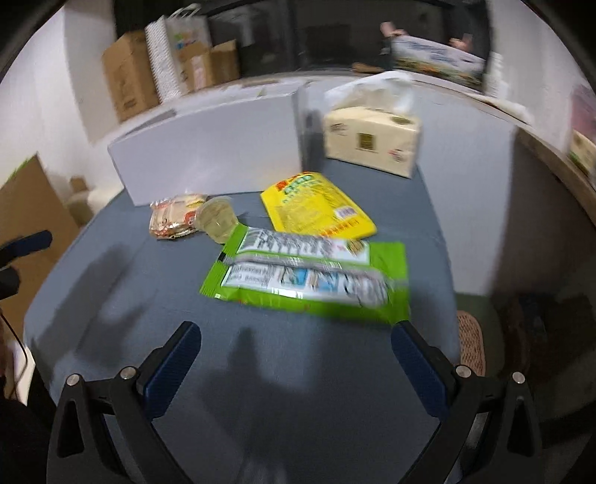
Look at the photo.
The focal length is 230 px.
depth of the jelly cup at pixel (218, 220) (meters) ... 0.21
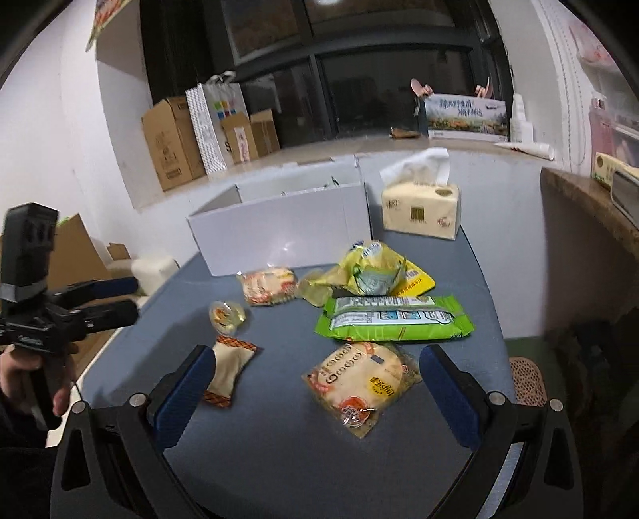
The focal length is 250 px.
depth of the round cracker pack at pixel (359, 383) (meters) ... 0.18
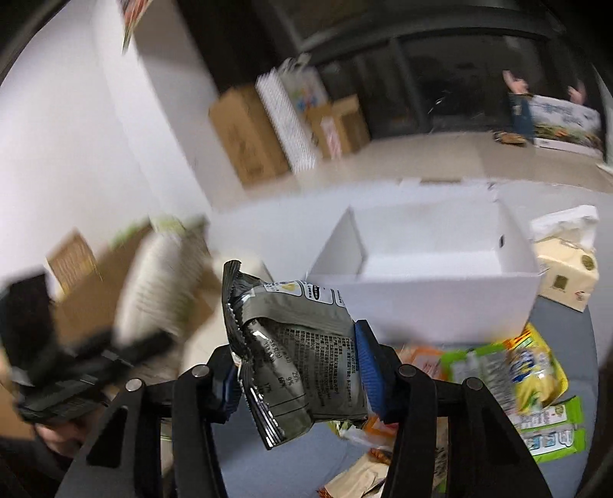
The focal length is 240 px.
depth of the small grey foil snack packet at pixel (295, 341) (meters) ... 0.11
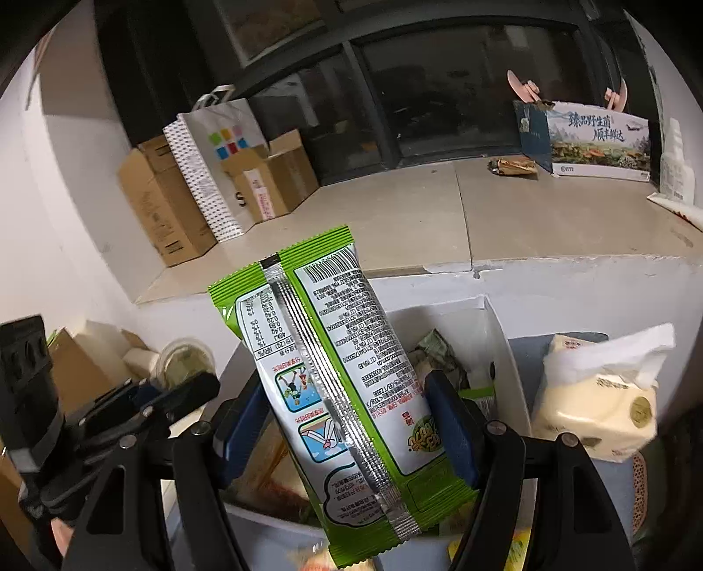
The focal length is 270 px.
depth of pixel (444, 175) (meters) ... 0.53
